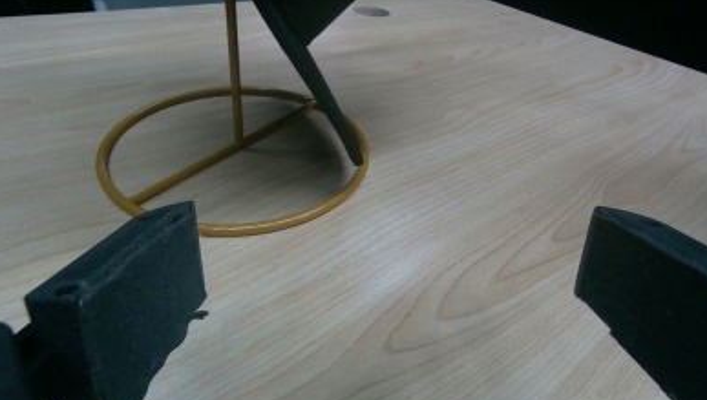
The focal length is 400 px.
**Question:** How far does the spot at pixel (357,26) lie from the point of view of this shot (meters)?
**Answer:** That's 0.478 m.

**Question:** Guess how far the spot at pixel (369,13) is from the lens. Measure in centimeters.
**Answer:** Estimated at 52.7 cm.

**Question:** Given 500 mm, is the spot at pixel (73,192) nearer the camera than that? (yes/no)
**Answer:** Yes.

